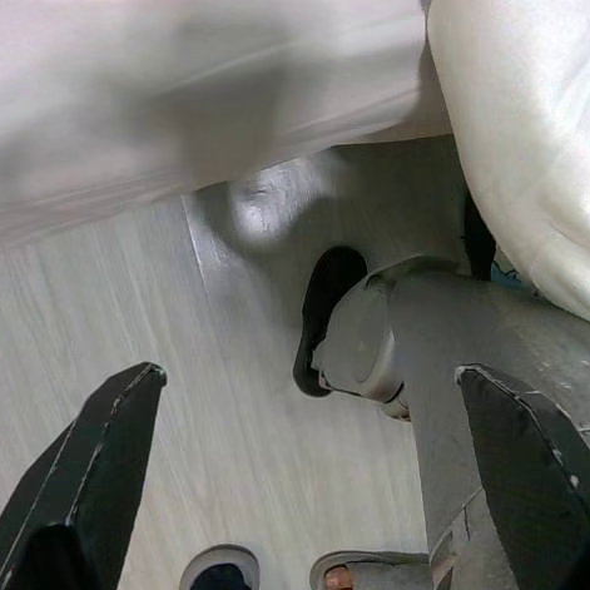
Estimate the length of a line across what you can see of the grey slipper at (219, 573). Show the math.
Actual size ≈ 10.5 cm
Opposite edges: (183, 573), (258, 573)
Size in the image = 258 - 183 = 75 px
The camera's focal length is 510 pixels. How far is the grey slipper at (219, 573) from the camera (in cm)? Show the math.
Distance = focal length · actual size / size in the image = 510 · 10.5 / 75 = 71.4 cm
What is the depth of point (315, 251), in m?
0.62
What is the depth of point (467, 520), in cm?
13.5
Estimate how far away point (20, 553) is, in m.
0.06
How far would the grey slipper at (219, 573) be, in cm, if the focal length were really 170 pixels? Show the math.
Distance = focal length · actual size / size in the image = 170 · 10.5 / 75 = 23.8 cm
